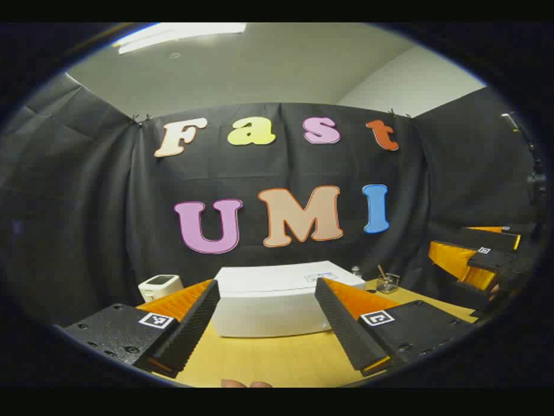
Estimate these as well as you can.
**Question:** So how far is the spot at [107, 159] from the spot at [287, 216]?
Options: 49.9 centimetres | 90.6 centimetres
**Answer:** 90.6 centimetres

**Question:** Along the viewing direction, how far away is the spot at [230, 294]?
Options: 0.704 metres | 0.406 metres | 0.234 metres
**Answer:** 0.406 metres

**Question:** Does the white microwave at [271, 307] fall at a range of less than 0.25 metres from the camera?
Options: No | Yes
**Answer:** No

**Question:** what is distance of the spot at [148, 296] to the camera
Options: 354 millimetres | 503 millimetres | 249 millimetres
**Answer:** 503 millimetres

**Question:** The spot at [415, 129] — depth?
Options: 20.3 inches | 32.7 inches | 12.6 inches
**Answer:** 32.7 inches

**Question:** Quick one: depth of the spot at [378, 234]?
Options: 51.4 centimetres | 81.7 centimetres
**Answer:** 81.7 centimetres

